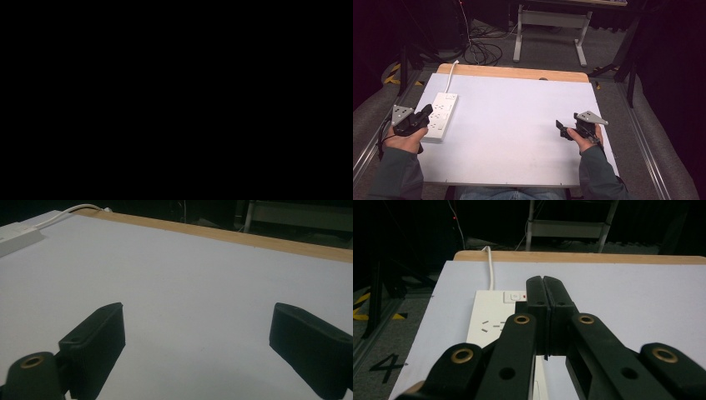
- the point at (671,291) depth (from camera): 38.5 cm.
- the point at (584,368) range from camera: 7.1 cm.
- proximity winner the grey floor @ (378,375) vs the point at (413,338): The grey floor @ (378,375).
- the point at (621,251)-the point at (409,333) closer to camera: The point at (409,333).
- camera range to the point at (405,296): 131.4 cm.
